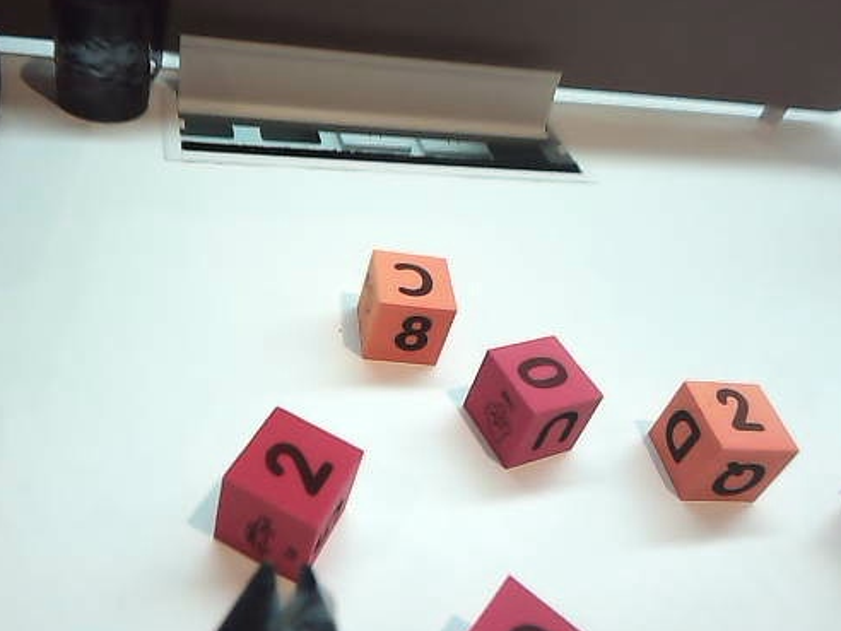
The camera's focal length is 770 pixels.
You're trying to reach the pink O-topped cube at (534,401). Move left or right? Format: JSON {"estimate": "right"}
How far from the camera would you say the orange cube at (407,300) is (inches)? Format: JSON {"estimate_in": 18.6}
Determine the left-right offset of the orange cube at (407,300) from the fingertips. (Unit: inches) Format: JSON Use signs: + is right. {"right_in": 1.4}
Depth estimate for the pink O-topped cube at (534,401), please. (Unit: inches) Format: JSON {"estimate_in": 16.9}
